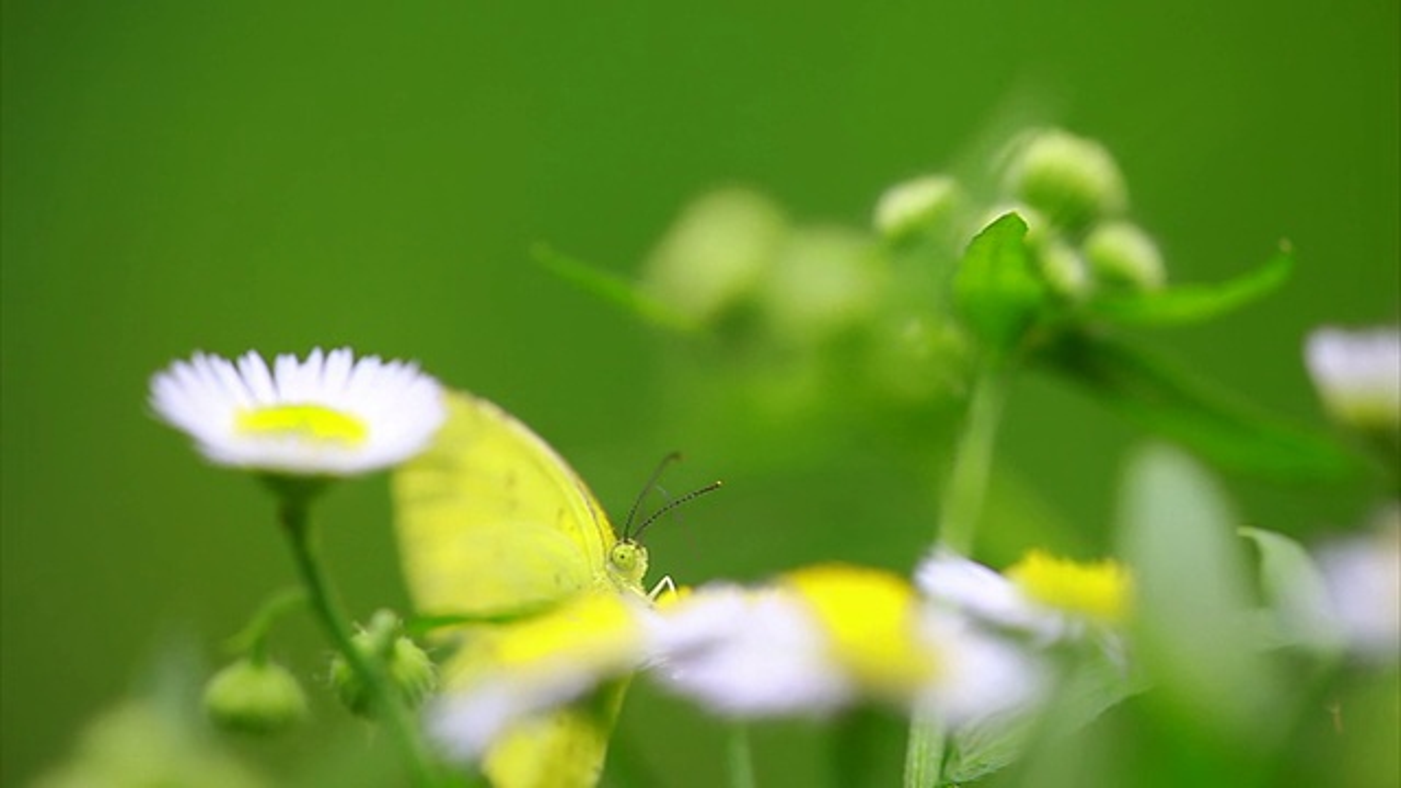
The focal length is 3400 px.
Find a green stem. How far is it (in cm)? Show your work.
Pixel: (973, 462)
Edge pixels: (953, 550), (994, 366)
Size in the image = √((994 - 953)² + (550 - 366)²) = 189 px
Actual size ≈ 1.1 cm
Depth = focal length · actual size / size in the image = 3400 · 1.1 / 189 = 19.8 cm
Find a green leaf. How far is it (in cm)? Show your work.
Pixel: (1194, 412)
Edge pixels: (1049, 346), (1340, 476)
Size in the image = √((1340 - 1049)² + (476 - 346)²) = 319 px
Actual size ≈ 2.1 cm
Depth = focal length · actual size / size in the image = 3400 · 2.1 / 319 = 22.4 cm
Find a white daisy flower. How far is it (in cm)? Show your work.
Pixel: (828, 649)
Edge pixels: (653, 635), (1025, 662)
Size in the image = √((1025 - 653)² + (662 - 635)²) = 373 px
Actual size ≈ 1.7 cm
Depth = focal length · actual size / size in the image = 3400 · 1.7 / 373 = 15.5 cm
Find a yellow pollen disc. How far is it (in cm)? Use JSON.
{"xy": [870, 624], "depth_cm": 16.1}
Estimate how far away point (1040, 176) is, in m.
0.216
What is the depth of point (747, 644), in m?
0.159
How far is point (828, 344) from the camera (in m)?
0.258
